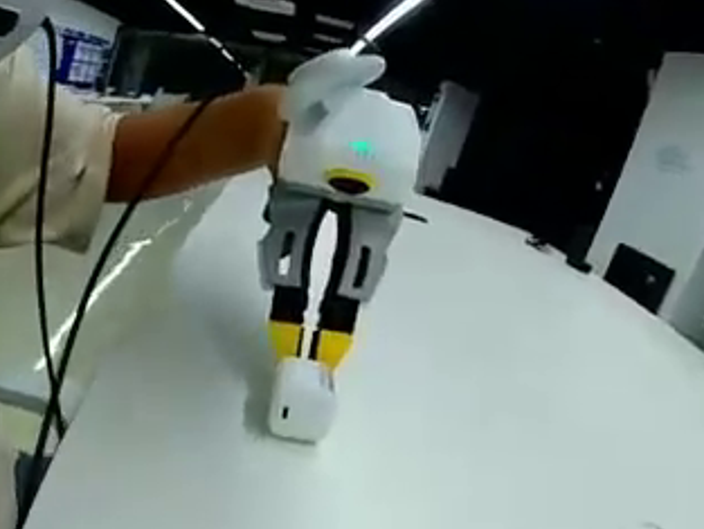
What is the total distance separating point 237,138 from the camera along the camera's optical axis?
0.348m

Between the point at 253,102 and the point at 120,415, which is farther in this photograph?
the point at 253,102

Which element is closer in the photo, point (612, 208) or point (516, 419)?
point (516, 419)

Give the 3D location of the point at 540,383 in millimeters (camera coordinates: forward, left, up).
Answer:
(446, -193, -116)

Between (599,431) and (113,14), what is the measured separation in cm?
619.9

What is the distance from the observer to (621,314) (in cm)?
100.0

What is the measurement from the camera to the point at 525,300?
2.495ft

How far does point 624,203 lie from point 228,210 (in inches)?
111.40

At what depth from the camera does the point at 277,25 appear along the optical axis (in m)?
5.103

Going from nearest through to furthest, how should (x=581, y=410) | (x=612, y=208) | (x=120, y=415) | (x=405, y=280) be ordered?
(x=120, y=415) → (x=581, y=410) → (x=405, y=280) → (x=612, y=208)

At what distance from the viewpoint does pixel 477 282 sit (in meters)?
0.769

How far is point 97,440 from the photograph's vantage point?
208mm

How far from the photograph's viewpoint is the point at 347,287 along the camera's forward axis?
0.297m

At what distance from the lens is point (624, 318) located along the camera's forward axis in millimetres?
964

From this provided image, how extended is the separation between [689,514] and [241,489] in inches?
13.97

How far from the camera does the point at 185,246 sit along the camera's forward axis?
52.5cm

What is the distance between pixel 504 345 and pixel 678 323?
2455 millimetres

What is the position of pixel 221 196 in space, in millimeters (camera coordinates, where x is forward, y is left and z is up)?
(822, 230, 127)

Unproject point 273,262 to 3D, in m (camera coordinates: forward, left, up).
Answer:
(0.294, 0.049, 0.002)

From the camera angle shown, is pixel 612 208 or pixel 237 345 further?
pixel 612 208

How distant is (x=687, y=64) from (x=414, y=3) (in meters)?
2.533

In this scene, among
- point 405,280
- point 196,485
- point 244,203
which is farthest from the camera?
point 244,203

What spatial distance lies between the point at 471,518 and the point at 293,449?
0.109 m
